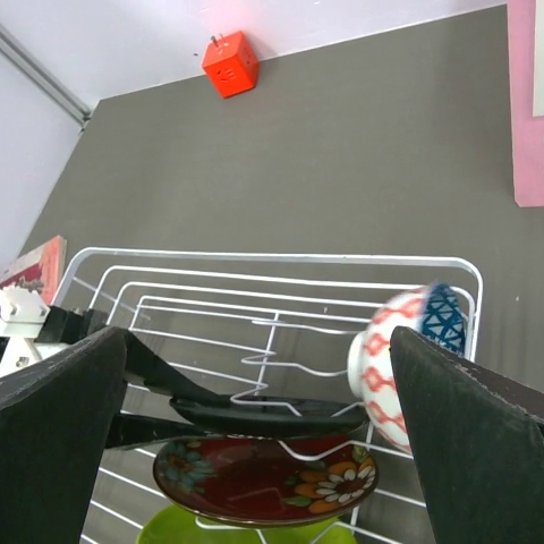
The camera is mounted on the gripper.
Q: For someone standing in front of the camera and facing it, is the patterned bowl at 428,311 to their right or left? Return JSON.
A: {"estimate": "left"}
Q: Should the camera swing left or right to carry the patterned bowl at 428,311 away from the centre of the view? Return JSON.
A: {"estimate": "left"}
